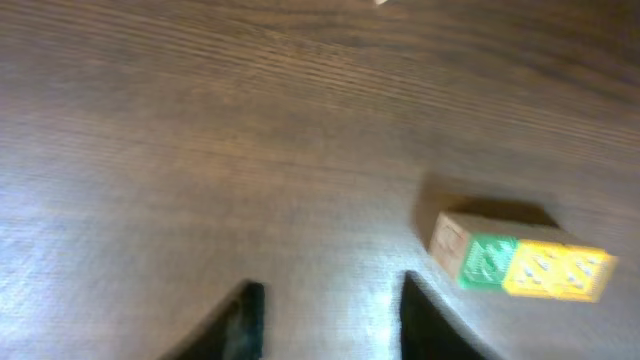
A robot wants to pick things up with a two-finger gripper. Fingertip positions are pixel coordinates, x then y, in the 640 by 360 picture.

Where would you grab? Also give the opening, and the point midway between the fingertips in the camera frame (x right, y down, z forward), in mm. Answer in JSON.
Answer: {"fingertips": [[497, 186], [514, 300]], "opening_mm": 82, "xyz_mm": [110, 40, 190]}

